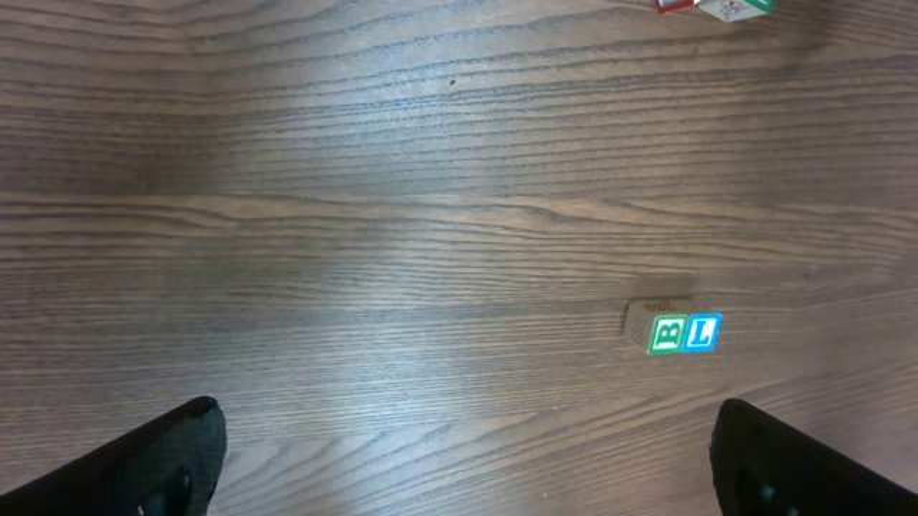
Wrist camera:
To bring the blue-L block at column 703, row 334 and the gripper together by moving only the blue-L block at column 703, row 334, which way should it go in the camera view: left or right? -> left
Which way should the gripper move sideways to bump into the green-faced block at column 670, row 324, right or left, from the camera's view? -> right
